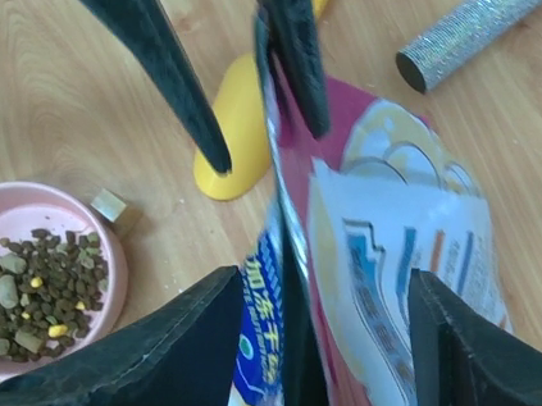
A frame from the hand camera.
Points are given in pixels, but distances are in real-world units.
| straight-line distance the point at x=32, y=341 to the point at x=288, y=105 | 32 cm |
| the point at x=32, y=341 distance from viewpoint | 39 cm |
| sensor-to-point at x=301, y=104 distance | 14 cm |
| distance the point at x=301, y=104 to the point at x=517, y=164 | 35 cm |
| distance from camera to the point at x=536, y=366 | 8 cm |
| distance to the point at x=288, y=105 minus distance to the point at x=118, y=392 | 7 cm |
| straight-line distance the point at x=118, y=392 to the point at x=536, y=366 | 6 cm |
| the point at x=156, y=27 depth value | 12 cm |
